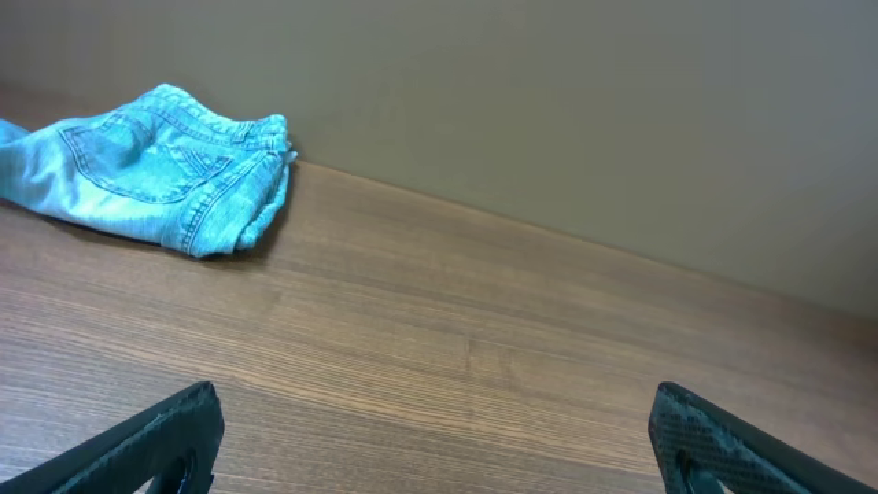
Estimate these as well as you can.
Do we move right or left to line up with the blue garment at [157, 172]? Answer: left
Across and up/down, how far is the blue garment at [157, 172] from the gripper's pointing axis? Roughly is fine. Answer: left 27 centimetres, down 5 centimetres
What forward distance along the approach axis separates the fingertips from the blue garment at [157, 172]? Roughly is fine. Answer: 34 centimetres
